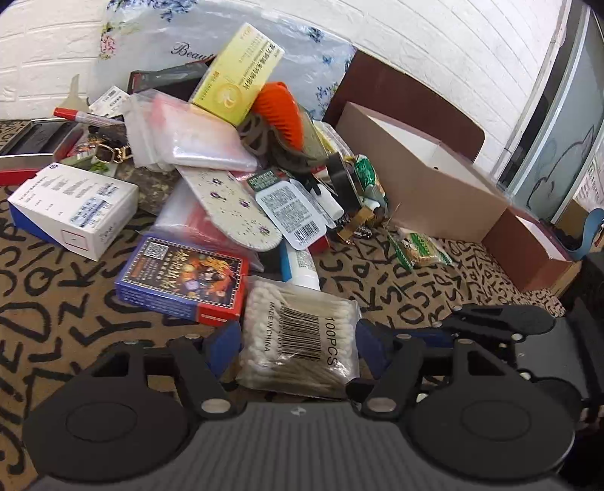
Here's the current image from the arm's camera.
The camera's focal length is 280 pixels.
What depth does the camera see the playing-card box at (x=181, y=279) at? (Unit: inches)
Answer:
approximately 7.1 in
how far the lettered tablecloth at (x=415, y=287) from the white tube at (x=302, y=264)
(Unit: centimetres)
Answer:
approximately 16.5 cm
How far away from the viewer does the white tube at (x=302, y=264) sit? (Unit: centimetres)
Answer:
approximately 22.2 cm
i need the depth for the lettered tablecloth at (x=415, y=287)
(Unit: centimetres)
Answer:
approximately 31.1 cm
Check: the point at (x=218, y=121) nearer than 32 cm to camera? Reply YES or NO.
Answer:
YES
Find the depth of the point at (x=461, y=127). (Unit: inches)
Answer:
approximately 23.4 in
